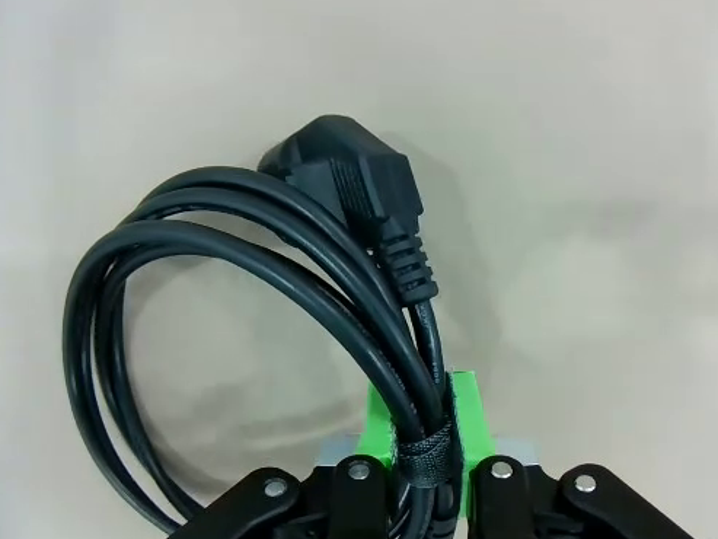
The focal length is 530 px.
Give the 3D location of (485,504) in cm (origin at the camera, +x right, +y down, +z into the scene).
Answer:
(2.3, 4.4, 9.0)

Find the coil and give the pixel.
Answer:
[214, 270]

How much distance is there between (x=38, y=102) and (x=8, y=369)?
0.123 m

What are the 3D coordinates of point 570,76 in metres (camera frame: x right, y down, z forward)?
(0.076, -0.071, 0.172)

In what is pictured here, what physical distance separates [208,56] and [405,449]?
0.152m

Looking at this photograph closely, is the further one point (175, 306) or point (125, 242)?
point (175, 306)

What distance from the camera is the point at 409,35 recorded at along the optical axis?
0.572 ft

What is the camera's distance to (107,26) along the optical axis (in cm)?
18.1

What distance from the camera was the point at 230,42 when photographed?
0.179m

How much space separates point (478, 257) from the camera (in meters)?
0.185

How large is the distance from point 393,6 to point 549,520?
168 millimetres

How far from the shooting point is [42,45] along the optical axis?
18.4cm

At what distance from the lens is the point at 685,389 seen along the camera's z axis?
0.615 feet

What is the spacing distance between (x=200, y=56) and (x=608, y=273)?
17.4 cm

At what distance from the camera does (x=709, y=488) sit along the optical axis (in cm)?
19.5

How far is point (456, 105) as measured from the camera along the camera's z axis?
0.581ft

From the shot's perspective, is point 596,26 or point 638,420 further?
point 638,420
